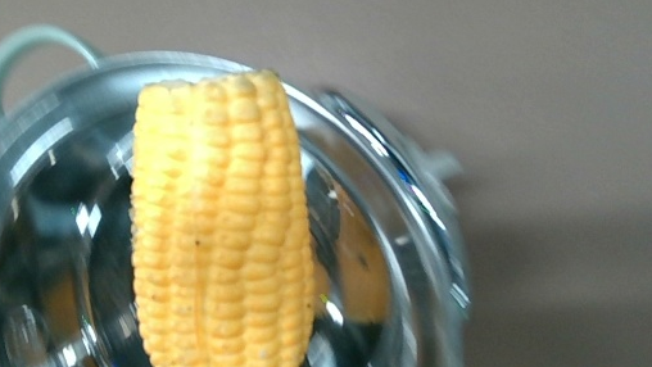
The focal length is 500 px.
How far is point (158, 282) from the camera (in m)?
0.115
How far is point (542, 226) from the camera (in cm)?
29.2
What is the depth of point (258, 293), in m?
0.114
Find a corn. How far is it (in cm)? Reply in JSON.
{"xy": [221, 256], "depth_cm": 11.1}
